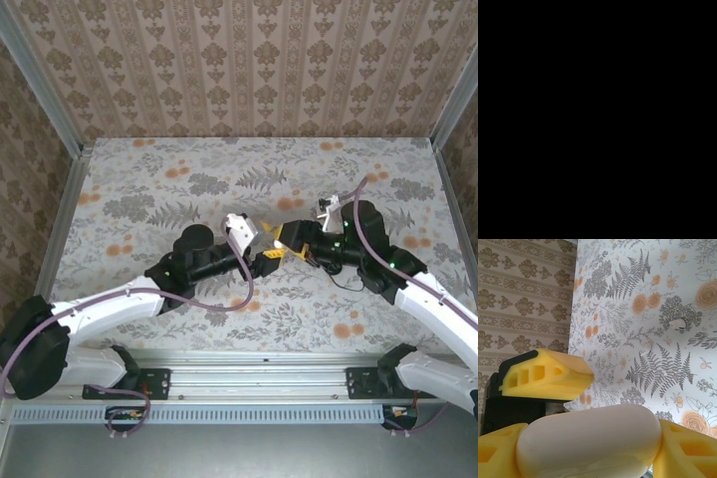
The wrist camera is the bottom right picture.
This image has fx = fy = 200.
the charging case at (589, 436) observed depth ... 6.4 cm
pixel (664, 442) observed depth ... 7.3 cm
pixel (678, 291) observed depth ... 33.6 cm
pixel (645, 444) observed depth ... 7.2 cm
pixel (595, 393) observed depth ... 53.9 cm
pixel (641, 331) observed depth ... 40.5 cm
